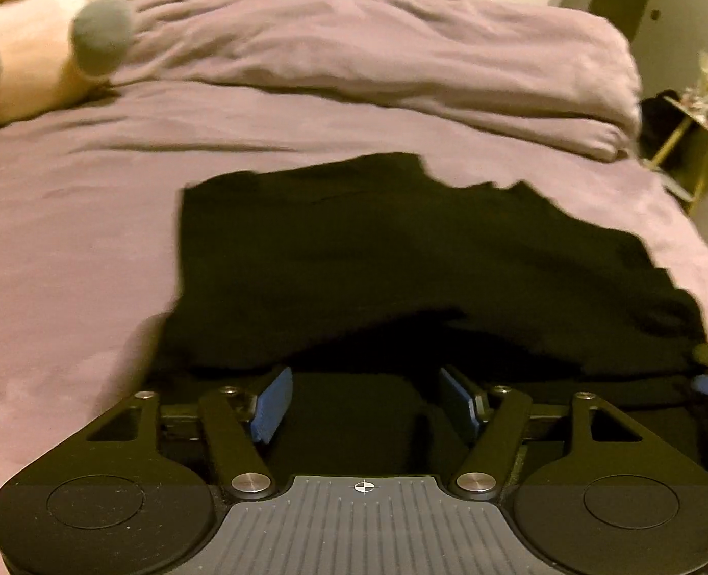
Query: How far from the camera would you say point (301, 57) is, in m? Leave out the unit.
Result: 0.469
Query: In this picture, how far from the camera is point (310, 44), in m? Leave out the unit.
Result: 0.474
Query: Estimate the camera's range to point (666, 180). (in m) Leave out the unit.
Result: 1.520
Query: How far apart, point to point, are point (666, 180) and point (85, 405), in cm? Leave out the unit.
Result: 240.2
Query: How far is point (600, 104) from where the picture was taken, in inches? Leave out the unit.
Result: 19.7
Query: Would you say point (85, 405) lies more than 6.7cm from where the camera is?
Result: Yep.
